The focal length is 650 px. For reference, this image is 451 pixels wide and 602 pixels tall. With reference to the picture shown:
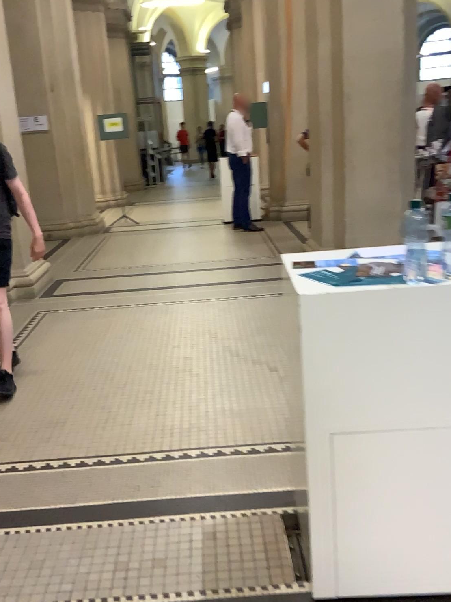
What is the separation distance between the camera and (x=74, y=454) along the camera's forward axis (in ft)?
9.99

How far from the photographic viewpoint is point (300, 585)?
209 cm

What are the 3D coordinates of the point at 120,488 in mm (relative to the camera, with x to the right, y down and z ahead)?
(-446, 795, 2737)

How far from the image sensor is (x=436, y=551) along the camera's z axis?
1.92 meters

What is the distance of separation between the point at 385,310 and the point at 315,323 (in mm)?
188

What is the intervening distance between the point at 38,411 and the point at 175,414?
78cm

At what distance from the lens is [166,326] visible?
4898 millimetres

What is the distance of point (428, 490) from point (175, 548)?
0.95m

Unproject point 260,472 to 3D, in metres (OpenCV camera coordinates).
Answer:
(0.15, 0.74, 2.78)

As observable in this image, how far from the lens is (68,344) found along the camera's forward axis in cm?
460

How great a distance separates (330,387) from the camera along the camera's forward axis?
5.89 ft

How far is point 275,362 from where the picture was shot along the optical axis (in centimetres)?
405

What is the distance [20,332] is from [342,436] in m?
3.61

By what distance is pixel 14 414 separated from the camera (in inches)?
139

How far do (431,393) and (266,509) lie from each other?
1002 mm

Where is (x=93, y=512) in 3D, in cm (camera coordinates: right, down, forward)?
(-53, 85, 257)

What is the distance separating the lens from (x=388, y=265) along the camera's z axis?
1.97 meters
